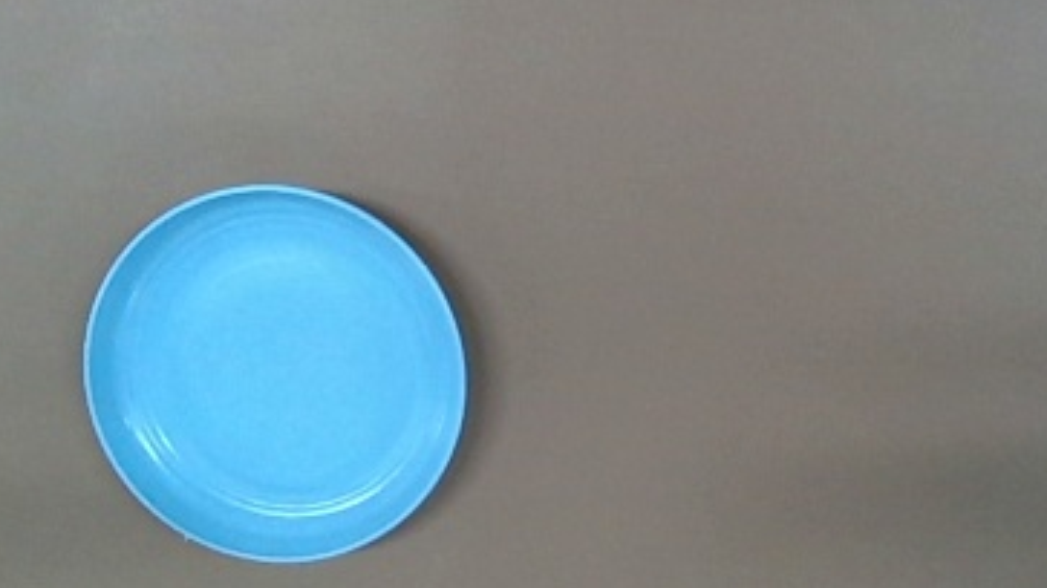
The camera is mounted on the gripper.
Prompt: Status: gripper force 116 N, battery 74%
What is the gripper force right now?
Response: 116 N

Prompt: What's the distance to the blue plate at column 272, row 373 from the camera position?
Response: It's 58.9 centimetres away.

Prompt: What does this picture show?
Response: It shows an empty blue plate resting on a plain grey-brown surface.

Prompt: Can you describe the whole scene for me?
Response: A round, shiny blue plate sits on a plain grey-brown surface, towards the lower left of the view. Nothing is on the plate, and the rest of the surface is bare.

